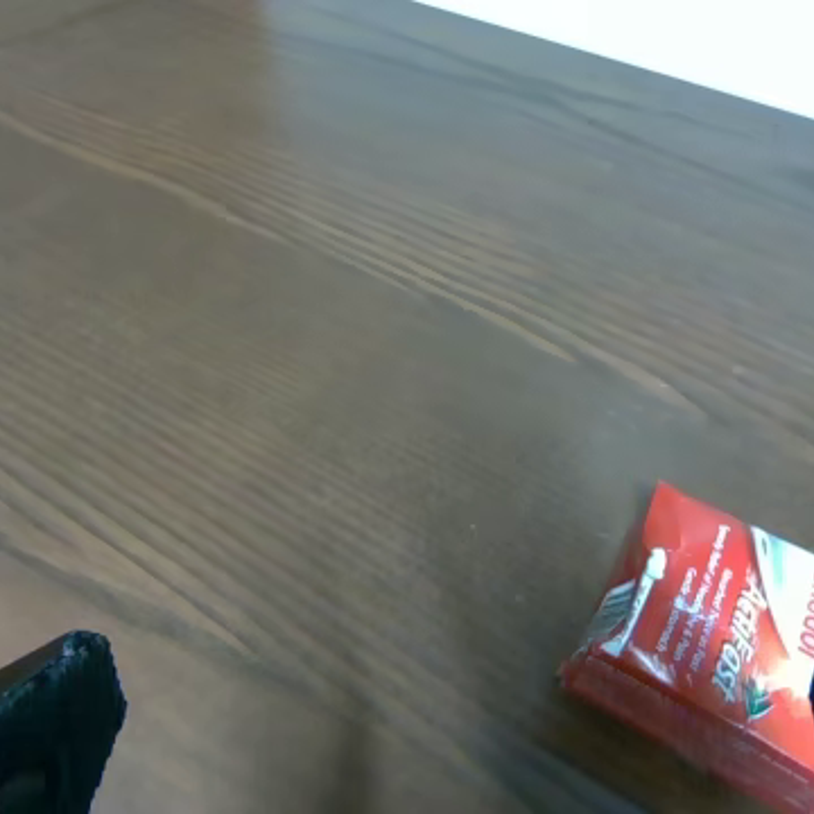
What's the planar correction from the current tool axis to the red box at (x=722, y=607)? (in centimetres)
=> right by 8.1, then down by 7.5
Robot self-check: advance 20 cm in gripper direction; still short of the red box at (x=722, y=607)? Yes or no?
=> no
